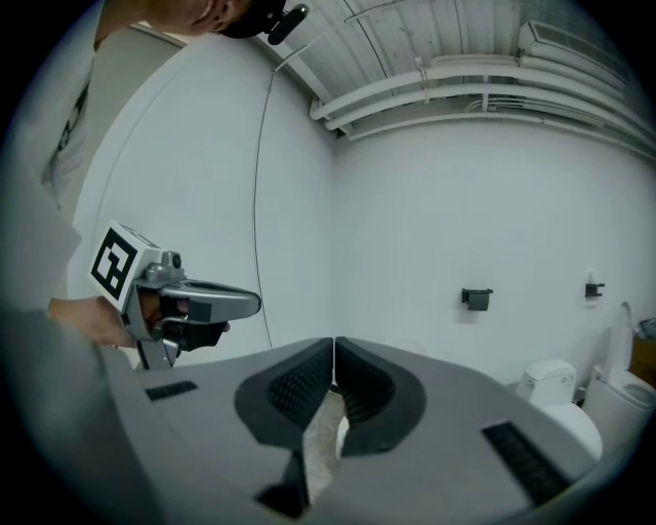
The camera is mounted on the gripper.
In the real scene, pixel 289,163 and pixel 388,294 are separated by 1.155 m, point to point.
Depth-wise, pixel 334,231 exceeds pixel 437,323 by 0.460 m.
A string stretched from pixel 431,156 to pixel 197,338 would measure 1.571 m.
The distance from pixel 370,200 to pixel 437,323 is 1.055 m.
From the camera's viewpoint, the closer of pixel 289,163 and pixel 370,200 is pixel 289,163.
